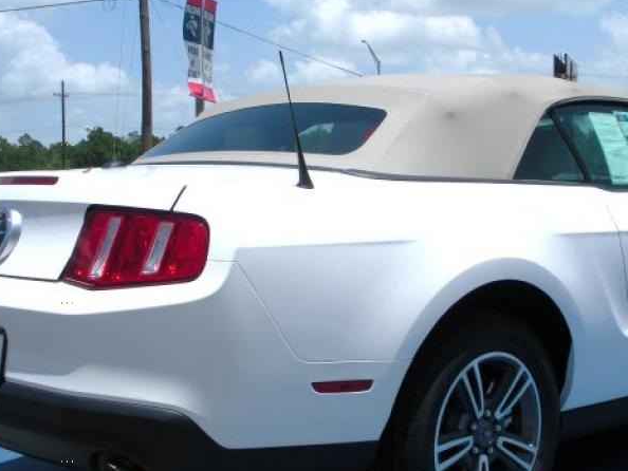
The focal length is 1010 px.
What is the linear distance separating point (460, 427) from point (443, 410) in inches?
6.0

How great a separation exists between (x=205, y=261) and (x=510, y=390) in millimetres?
1186

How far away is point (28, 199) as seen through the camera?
10.4 ft

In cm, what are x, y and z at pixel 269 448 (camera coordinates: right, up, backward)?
(-12, -58, -279)

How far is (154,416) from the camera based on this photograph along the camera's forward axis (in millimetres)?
2685

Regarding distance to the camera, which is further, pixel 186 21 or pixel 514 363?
pixel 186 21

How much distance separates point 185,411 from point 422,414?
74 cm

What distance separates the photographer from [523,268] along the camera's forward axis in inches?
128

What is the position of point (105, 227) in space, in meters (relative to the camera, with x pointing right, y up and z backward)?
(-0.59, 0.02, -2.91)

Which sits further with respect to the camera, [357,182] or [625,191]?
[625,191]

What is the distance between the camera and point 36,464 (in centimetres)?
447

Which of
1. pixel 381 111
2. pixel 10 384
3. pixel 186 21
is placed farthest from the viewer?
pixel 186 21

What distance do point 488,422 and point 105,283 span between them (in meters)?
1.31

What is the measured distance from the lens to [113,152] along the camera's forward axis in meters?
4.90

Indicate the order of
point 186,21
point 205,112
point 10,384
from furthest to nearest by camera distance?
point 186,21 > point 205,112 > point 10,384

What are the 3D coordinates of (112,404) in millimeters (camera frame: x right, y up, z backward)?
(-526, -444, -2726)

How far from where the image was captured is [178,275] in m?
2.75

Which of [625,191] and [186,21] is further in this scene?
[186,21]

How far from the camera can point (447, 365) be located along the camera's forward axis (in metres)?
3.09

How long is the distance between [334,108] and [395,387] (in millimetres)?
1257

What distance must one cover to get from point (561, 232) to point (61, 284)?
167 centimetres

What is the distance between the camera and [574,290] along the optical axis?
11.3 ft

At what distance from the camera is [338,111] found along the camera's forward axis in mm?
3740
